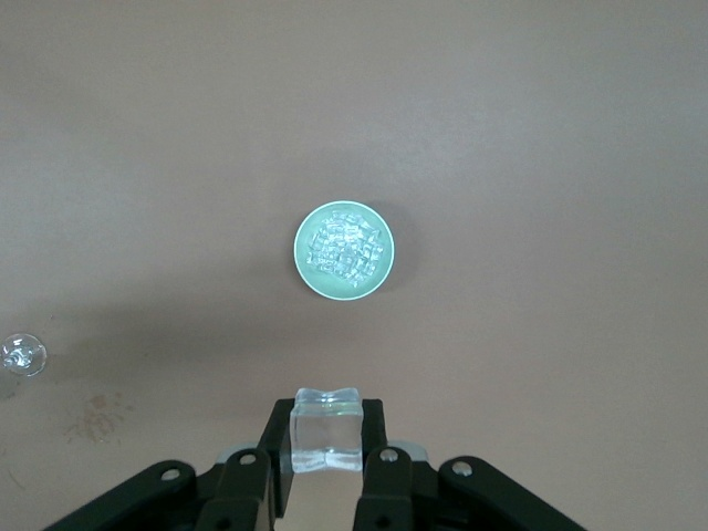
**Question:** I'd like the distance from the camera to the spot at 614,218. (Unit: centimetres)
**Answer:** approx. 60.6 cm

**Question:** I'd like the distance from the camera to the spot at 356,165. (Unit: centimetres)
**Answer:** approx. 60.2 cm

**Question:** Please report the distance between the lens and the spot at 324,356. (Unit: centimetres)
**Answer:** approx. 64.8 cm

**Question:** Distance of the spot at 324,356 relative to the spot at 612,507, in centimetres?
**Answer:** approx. 52.6 cm

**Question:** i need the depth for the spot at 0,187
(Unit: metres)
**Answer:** approx. 0.615 m

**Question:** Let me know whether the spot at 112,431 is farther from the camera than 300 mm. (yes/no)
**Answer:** yes

